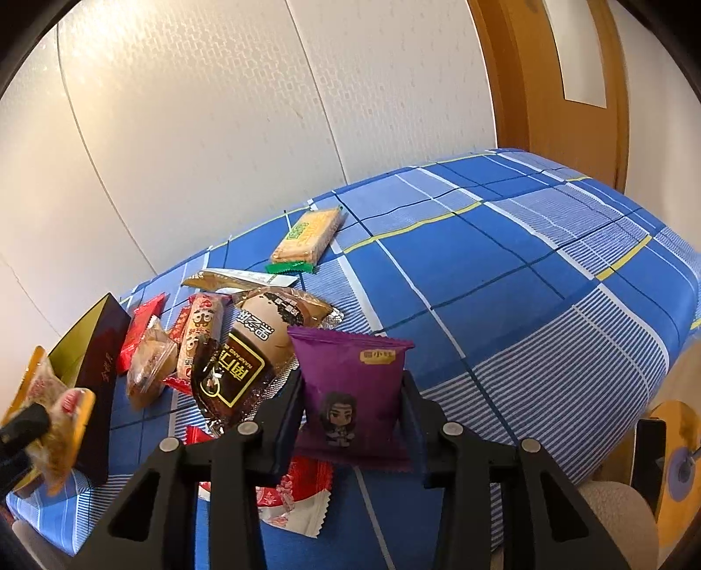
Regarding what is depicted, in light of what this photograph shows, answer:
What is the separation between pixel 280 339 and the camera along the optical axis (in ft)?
0.551

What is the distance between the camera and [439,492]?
0.318 feet

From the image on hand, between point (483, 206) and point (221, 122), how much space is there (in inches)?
15.20

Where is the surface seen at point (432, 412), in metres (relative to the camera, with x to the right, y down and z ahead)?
(0.029, 0.038, 0.087)

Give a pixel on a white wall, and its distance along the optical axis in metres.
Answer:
[210,114], 0.291 metres

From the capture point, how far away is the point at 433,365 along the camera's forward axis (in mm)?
147

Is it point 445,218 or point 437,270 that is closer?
point 437,270

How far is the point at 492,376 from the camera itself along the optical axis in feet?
0.425

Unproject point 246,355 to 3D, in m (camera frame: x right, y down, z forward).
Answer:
(-0.065, 0.032, 0.157)

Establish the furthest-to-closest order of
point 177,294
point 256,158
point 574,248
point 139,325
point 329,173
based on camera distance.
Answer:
point 329,173, point 256,158, point 177,294, point 139,325, point 574,248

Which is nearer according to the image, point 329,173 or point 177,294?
point 177,294

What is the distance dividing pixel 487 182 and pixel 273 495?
15.36 inches

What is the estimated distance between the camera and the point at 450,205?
0.891ft

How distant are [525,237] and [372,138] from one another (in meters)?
0.319

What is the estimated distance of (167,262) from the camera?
1.337ft

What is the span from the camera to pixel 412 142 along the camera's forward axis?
16.36 inches

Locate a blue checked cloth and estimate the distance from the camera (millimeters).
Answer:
[504,281], 175 millimeters

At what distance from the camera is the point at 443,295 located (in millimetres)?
182

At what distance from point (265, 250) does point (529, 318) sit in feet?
0.927

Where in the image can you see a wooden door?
(565, 83)
